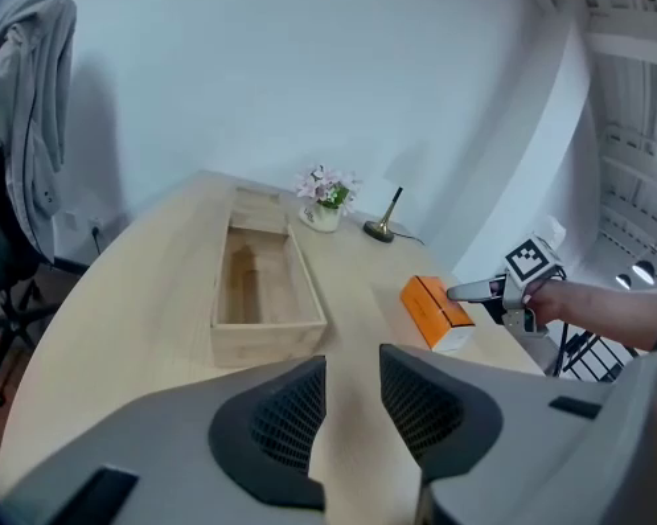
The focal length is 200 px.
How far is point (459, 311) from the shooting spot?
0.340 m

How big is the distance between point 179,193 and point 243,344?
51.4cm

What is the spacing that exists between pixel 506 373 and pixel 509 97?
1591 mm

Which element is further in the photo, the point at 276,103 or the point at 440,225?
the point at 440,225

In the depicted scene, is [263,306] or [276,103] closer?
[263,306]

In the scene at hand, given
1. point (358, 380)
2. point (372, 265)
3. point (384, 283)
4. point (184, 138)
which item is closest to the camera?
point (358, 380)

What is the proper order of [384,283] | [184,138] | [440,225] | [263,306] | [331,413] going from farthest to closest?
[440,225], [184,138], [384,283], [263,306], [331,413]

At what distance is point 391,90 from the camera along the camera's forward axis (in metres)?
0.653

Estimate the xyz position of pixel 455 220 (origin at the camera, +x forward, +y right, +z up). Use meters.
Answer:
(1.070, 0.784, 0.262)

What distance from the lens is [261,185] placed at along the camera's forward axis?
0.759 m

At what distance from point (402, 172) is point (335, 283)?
453mm

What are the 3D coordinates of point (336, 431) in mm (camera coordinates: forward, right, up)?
(193, 4, -196)

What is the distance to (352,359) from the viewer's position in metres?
0.283

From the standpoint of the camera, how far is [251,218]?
36.2 centimetres

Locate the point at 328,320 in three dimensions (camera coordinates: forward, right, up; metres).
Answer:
(0.331, -0.001, -0.098)

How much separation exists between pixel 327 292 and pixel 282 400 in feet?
1.029

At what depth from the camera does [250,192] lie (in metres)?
0.472

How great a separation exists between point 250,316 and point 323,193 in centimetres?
35.9

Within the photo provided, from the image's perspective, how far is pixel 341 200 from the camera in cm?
52.9

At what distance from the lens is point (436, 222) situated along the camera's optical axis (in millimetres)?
1131

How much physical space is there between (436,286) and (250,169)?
78.2cm

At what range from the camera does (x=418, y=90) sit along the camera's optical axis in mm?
661

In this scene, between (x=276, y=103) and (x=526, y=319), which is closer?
(x=526, y=319)
